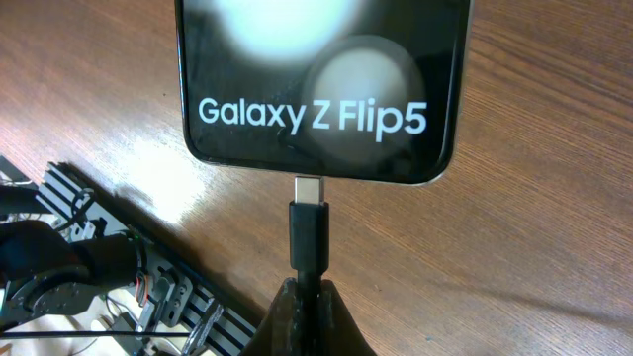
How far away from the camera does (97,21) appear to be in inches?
17.53

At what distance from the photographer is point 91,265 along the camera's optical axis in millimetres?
325

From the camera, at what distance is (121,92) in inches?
16.93

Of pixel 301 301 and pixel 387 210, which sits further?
pixel 387 210

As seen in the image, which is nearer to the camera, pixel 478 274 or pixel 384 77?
pixel 384 77

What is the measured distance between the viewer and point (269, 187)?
35.4 cm

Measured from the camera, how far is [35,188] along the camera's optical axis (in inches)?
19.27

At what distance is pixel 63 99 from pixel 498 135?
1.872 feet

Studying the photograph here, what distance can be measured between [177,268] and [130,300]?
8.4 cm

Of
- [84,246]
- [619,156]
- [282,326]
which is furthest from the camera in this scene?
[84,246]

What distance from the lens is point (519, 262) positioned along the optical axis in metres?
0.273

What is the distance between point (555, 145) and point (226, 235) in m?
0.336

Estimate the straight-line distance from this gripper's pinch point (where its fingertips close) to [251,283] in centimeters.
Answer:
29.0

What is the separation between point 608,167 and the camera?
251 millimetres

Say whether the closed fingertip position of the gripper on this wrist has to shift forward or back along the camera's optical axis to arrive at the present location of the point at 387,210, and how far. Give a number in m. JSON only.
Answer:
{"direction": "forward", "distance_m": 0.216}

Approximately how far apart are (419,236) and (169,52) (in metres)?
0.366

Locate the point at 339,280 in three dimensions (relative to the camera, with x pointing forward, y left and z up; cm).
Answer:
(32.8, -2.7, -10.6)

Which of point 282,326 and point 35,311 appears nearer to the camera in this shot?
point 282,326

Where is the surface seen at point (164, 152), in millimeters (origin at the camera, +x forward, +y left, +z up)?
(405, 189, 31)

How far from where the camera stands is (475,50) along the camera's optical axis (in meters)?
0.283

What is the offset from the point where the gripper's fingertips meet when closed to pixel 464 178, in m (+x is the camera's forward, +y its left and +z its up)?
(0.192, -0.135, 0.034)

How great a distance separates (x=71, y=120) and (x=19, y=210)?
158 millimetres

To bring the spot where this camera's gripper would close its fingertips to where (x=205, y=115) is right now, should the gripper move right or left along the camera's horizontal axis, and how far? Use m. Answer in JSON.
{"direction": "left", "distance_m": 0.028}

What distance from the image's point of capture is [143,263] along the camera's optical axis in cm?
37.2

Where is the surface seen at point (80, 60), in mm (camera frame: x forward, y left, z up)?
(457, 335, 167)

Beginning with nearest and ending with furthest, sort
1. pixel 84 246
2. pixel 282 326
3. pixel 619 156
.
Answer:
pixel 282 326, pixel 619 156, pixel 84 246

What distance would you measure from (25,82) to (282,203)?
481mm
